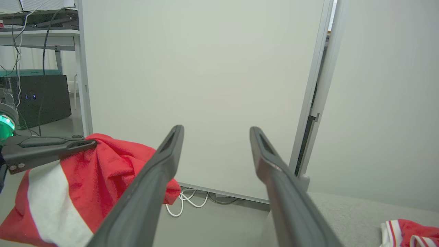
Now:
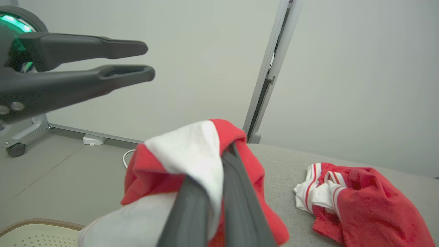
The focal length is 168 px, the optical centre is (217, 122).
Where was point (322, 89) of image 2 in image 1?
[377, 124]
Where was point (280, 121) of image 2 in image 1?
[330, 160]
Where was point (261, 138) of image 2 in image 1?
[310, 181]
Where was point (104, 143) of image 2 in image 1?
hidden
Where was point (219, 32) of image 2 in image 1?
[257, 77]
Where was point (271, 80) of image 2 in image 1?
[316, 117]
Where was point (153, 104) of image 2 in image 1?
[195, 146]
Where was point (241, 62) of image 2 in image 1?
[281, 102]
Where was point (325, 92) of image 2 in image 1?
[381, 126]
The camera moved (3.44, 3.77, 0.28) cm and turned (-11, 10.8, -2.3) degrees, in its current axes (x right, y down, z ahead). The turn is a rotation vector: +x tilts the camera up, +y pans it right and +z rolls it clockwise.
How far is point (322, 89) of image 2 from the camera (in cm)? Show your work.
Match in image 1: (377, 124)
Lens distortion: too large to triangulate
Depth ≈ 66.5 cm
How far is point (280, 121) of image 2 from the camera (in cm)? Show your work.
Match in image 1: (330, 160)
Lens distortion: small
Corrected for the turn = (330, 160) rotated by (11, -10.8, 2.3) degrees = (286, 128)
Disparity in y = 128 - 121 = 7 px, too small to triangulate
Depth ≈ 74.2 cm
